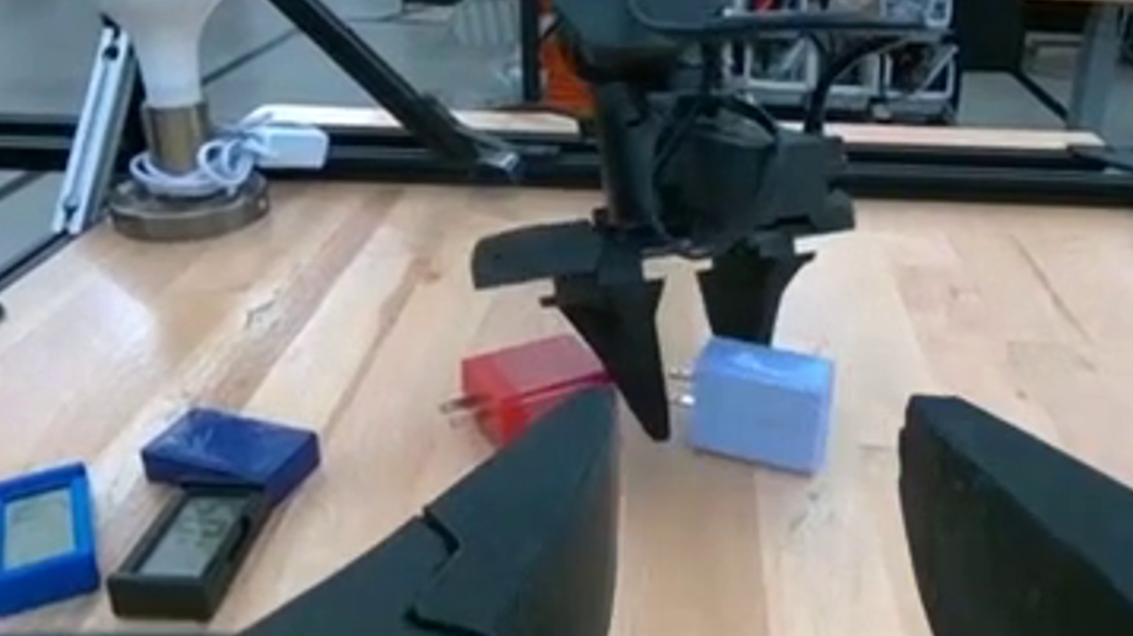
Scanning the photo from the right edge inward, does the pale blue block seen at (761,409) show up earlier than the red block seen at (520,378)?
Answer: Yes
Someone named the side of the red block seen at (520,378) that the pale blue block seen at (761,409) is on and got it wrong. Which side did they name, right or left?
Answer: Left
